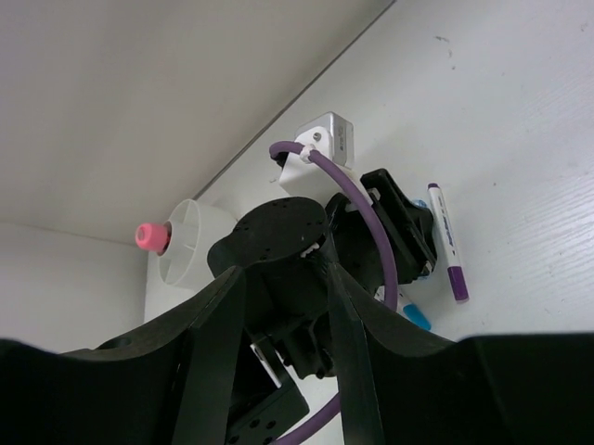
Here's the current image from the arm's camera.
Input: width of the pink-tipped marker located at (153,236) (centimetres)?
Output: Roughly 5.2 cm.
Input: Based on this photo, what's the distance between the pink-tipped marker located at (153,236) and the purple-ended marker located at (436,197) (centimetres)?
Output: Roughly 42.0 cm.
Input: From this vantage point, how far off is the pink-tipped marker located at (153,236) (centimetres)?
Output: Roughly 57.3 cm.
